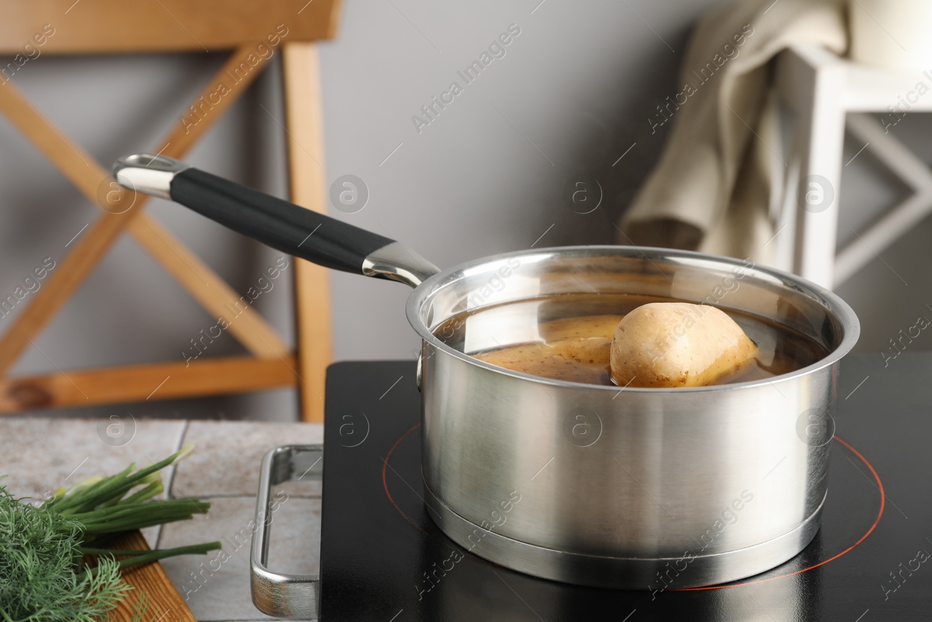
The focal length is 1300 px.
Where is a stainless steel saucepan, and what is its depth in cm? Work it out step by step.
Pixel: (583, 435)
Edges: (114, 172), (818, 513)
Apparent size = sqrt((818 - 114)^2 + (513 - 172)^2) = 782 px
Actual size ≈ 28.8 cm
Distance from the camera = focal length * actual size / apparent size = 1300 * 28.8 / 782 = 47.9 cm
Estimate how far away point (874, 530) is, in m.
0.522
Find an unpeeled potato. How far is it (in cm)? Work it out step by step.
Pixel: (678, 347)
Edges: (613, 349), (752, 343)
Apparent size = sqrt((752 - 613)^2 + (349 - 343)^2) = 139 px
Actual size ≈ 5.5 cm
Distance from the camera = focal length * actual size / apparent size = 1300 * 5.5 / 139 = 51.4 cm
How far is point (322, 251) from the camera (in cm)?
57.7
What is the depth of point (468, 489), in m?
0.493
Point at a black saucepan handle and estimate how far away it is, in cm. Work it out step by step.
Pixel: (273, 221)
Edges: (116, 162), (430, 274)
Apparent size = sqrt((430 - 116)^2 + (274 - 162)^2) = 333 px
Actual size ≈ 15.1 cm
Distance from the camera = focal length * actual size / apparent size = 1300 * 15.1 / 333 = 58.9 cm
